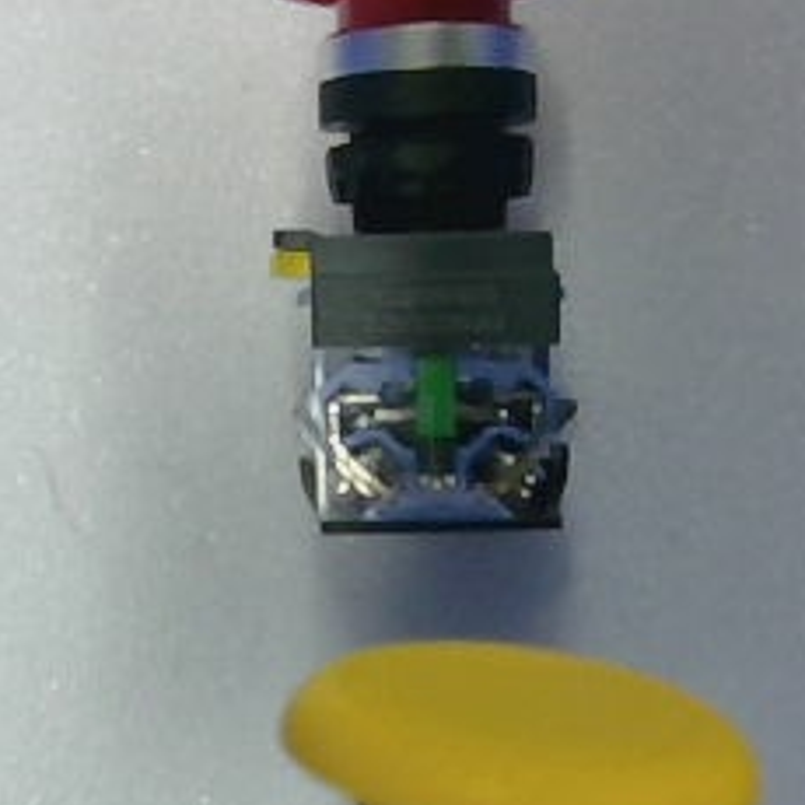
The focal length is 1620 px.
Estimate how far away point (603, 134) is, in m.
0.237
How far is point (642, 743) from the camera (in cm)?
13.7
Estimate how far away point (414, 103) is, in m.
0.208
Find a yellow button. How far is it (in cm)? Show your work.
Pixel: (523, 754)
Edges: (284, 726), (757, 804)
Size in the image = sqrt((757 - 284)**2 + (804 - 726)**2) = 479 px
Actual size ~ 4.1 cm
Distance = focal length * actual size / size in the image = 1620 * 4.1 / 479 = 13.9 cm
